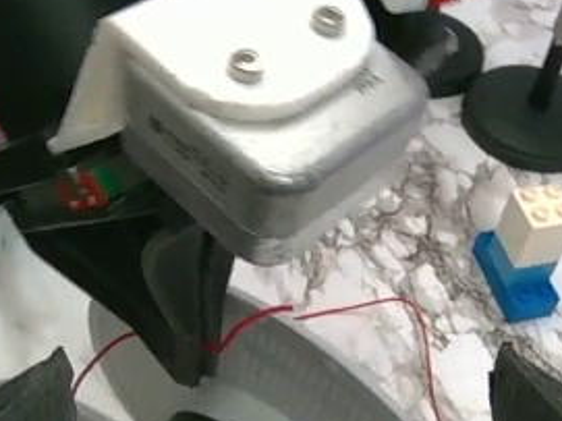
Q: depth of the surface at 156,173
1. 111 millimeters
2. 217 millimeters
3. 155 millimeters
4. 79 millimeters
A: 3. 155 millimeters
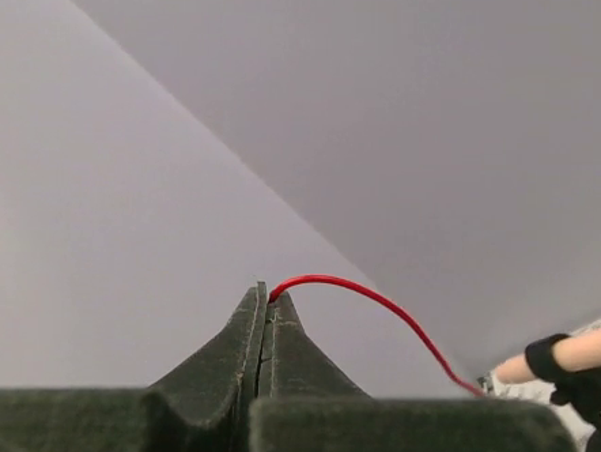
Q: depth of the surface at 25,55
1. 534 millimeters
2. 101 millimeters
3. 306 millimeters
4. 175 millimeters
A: 1. 534 millimeters
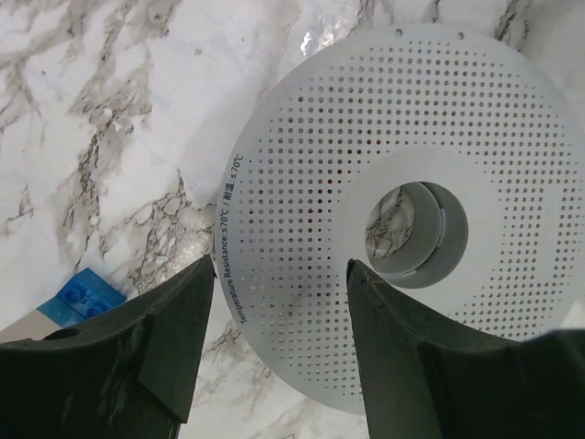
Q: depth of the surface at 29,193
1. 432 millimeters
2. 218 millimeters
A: 2. 218 millimeters
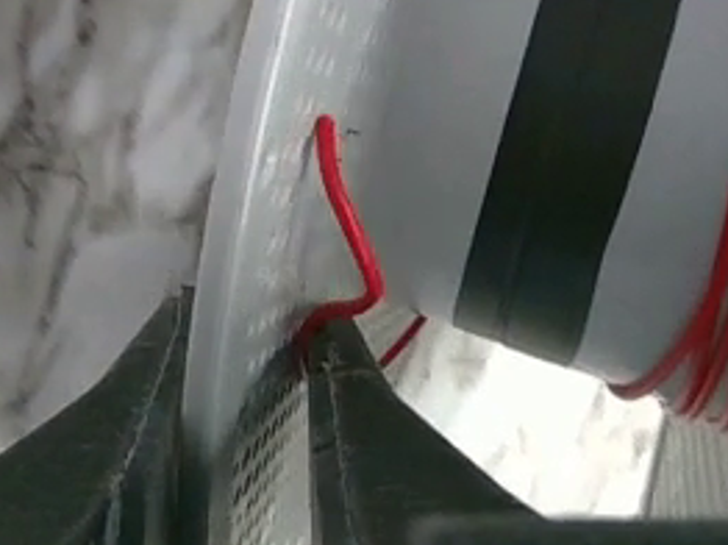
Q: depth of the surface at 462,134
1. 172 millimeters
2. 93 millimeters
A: 1. 172 millimeters
